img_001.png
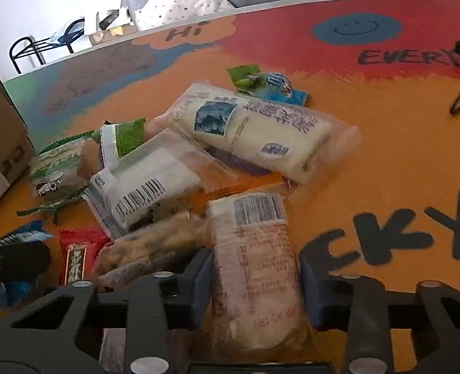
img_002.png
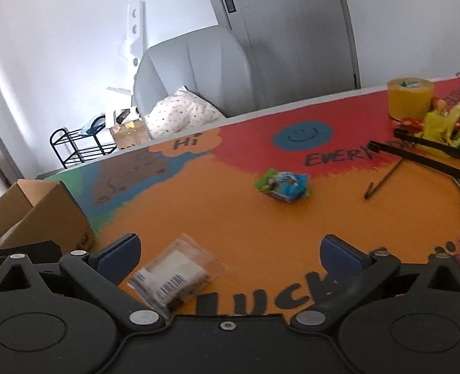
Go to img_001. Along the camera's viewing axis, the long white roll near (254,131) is 22.0 centimeters out.
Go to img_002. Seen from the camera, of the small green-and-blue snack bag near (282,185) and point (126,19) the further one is point (126,19).
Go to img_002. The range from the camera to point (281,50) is 177.7 centimeters.
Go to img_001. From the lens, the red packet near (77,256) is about 19.1 centimeters away.
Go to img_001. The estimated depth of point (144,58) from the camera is 43.1 centimeters.
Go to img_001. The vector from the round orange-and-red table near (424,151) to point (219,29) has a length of 31.8 centimeters.
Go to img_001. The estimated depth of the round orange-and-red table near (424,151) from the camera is 20.6 centimeters.
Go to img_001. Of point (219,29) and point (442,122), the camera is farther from point (219,29).
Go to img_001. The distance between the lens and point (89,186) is 23.8 centimeters.
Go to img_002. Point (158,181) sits 45.1 centimeters from the camera.
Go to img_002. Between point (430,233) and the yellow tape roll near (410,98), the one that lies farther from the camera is the yellow tape roll near (410,98).
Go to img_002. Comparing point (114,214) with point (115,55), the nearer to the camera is point (114,214).
